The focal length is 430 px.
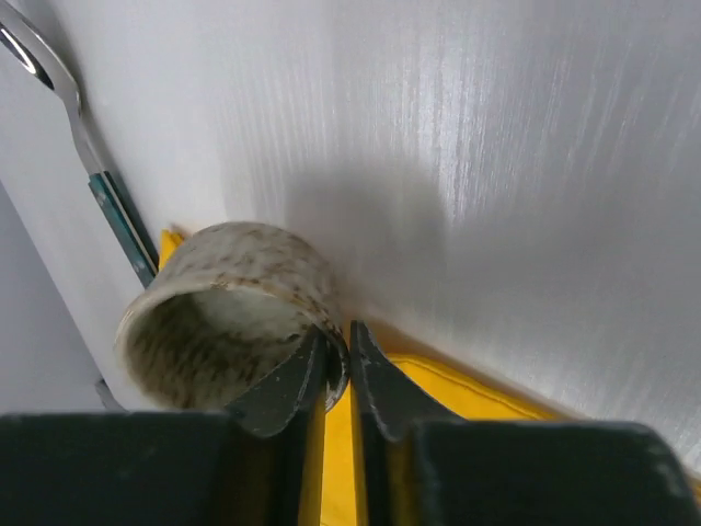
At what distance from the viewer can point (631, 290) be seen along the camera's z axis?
0.098 m

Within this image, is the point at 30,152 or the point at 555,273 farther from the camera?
the point at 30,152

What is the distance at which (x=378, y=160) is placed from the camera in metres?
0.126

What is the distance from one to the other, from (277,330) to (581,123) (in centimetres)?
12.4

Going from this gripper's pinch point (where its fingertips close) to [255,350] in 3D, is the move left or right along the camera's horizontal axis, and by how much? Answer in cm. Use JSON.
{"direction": "left", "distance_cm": 3.4}

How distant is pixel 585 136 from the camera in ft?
0.293

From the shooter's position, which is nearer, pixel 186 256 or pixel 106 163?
pixel 186 256

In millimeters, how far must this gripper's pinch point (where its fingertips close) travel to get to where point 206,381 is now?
54

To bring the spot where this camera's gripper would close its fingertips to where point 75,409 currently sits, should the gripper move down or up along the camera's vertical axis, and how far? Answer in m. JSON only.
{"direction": "down", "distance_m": 0.205}

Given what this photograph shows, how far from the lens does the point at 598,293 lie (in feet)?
0.339

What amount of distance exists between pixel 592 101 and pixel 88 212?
1.092 ft

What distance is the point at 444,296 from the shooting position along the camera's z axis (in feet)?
0.443

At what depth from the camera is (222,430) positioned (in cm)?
3.3

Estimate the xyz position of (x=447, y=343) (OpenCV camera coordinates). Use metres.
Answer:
(0.033, 0.026, 0.144)

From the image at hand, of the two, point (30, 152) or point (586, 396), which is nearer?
point (586, 396)

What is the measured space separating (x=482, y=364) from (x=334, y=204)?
0.235 ft

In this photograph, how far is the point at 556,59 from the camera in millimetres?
86

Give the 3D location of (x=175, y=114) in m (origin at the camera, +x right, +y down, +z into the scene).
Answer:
(-0.074, -0.064, 0.180)

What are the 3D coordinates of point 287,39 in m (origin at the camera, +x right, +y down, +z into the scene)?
(-0.019, -0.067, 0.126)

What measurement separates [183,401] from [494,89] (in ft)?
0.444

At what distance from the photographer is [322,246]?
0.161m

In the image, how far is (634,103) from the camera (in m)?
0.081

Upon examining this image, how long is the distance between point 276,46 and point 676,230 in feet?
0.378

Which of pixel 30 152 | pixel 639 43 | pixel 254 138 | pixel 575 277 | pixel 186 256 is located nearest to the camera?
pixel 639 43

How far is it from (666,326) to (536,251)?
3.3 cm

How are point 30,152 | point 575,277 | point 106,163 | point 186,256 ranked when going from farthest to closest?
point 30,152 > point 106,163 > point 186,256 > point 575,277

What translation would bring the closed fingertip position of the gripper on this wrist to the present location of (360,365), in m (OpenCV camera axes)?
(0.006, 0.003, -0.049)
